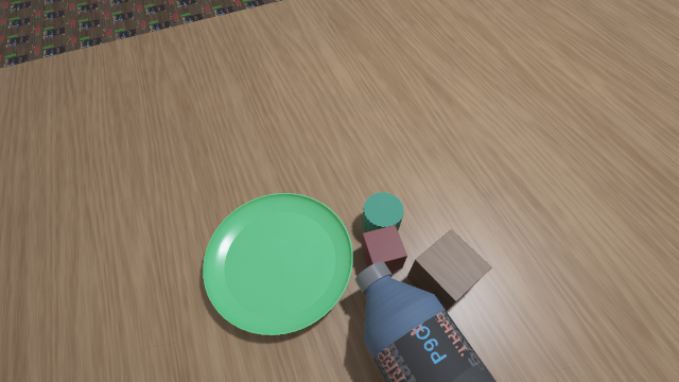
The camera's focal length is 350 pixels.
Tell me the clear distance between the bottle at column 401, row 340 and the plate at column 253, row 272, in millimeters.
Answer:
13
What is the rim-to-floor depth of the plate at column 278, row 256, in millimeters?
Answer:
11
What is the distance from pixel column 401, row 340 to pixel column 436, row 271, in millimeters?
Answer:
71
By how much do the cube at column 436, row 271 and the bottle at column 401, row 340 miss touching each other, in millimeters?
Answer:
7
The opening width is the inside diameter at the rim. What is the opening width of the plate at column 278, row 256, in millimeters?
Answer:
139
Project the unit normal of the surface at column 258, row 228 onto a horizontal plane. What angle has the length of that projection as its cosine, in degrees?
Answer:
90
